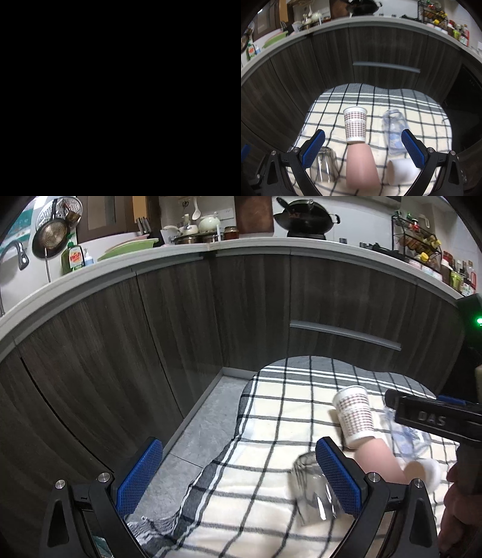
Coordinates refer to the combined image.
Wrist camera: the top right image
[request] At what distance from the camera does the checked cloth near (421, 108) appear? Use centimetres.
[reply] Its depth is about 31.9 centimetres.
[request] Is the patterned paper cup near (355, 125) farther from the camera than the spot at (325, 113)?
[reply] No
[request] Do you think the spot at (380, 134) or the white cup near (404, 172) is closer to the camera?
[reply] The white cup near (404, 172), by the look of it.
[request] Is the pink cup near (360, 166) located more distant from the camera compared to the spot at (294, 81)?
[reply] No
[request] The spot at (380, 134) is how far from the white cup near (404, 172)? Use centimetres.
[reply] Roughly 14.3 centimetres in a straight line.
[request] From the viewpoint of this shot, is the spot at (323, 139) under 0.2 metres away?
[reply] Yes
